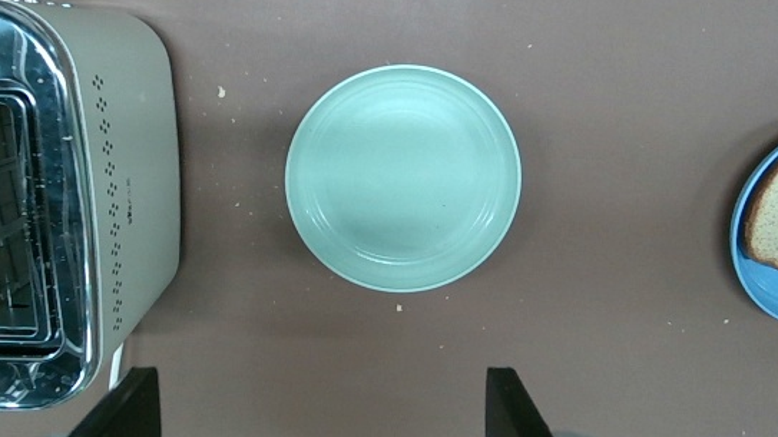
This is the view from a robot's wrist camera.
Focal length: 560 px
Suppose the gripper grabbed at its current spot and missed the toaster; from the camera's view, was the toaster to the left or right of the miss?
left
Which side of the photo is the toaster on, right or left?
left
